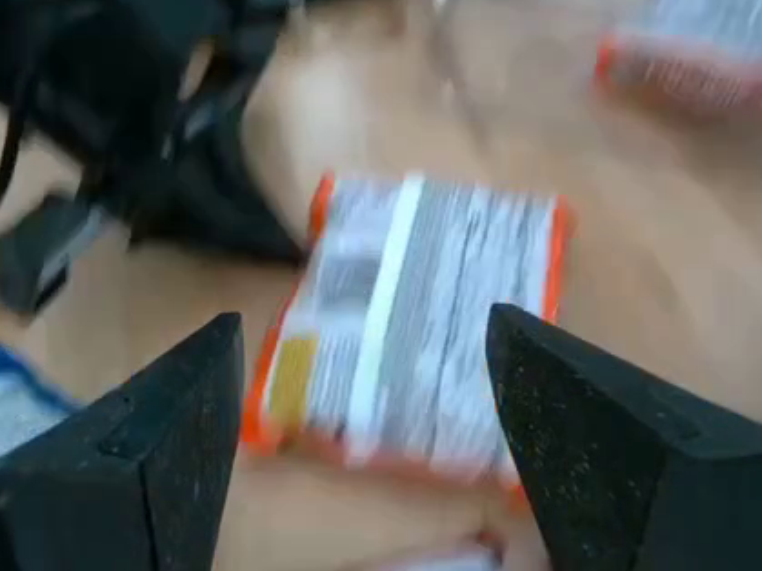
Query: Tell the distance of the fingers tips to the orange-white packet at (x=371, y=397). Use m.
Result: 0.100 m
